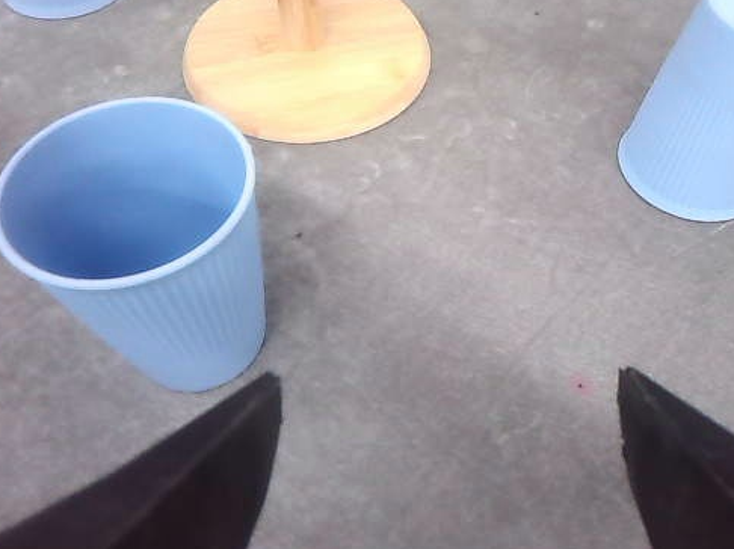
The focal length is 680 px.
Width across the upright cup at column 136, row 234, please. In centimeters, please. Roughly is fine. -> 11 centimeters
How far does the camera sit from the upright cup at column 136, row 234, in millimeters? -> 289 millimeters
